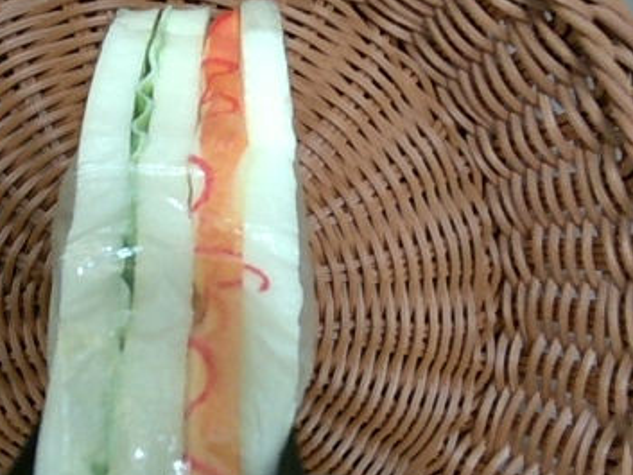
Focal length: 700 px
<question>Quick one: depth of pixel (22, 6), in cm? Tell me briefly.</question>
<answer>The z-distance from the camera to pixel (22, 6) is 19.5cm.</answer>
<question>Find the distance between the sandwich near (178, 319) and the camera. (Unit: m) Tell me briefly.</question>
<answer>The sandwich near (178, 319) lies at roughly 0.129m from the camera.</answer>
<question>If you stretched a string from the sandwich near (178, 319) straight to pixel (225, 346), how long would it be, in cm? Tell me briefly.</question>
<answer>As the crow flies, the sandwich near (178, 319) to pixel (225, 346) is 1.0cm.</answer>
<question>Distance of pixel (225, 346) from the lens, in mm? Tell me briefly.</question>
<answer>The camera is separated from pixel (225, 346) by 129mm.</answer>
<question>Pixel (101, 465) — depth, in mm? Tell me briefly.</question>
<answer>Seen from the camera, pixel (101, 465) lies at a depth of 113mm.</answer>
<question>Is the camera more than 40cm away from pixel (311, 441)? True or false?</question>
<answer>False</answer>
